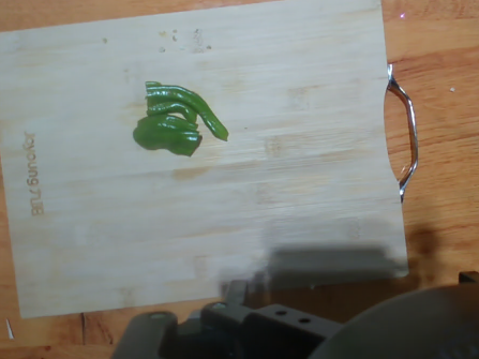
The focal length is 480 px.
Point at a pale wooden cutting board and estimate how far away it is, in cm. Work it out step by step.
Position in the image: (155, 224)
Endpoints: (4, 176), (384, 133)
Apparent size = sqrt((384 - 4)^2 + (176 - 133)^2) = 382 px
Physical size ≈ 32.3 cm
Depth = focal length * physical size / apparent size = 480 * 32.3 / 382 = 40.6 cm
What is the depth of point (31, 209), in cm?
41.3
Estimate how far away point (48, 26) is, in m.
0.423
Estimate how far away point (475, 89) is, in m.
0.424
